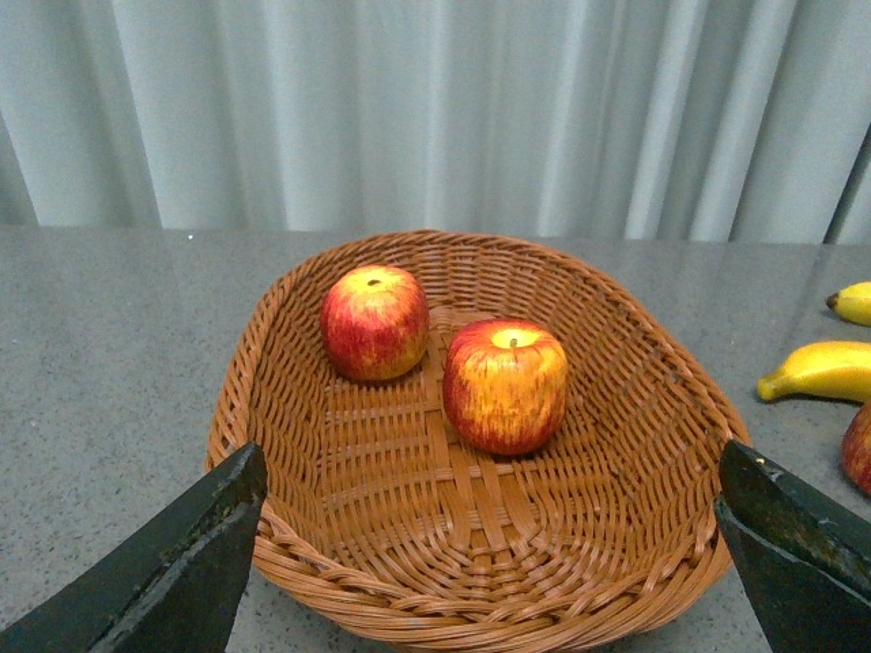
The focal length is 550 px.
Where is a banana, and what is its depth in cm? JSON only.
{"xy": [830, 367], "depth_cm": 36.3}
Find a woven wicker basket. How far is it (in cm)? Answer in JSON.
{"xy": [428, 543], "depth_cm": 24.8}
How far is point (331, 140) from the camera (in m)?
0.620
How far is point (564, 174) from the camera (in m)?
0.618
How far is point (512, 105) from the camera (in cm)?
61.3
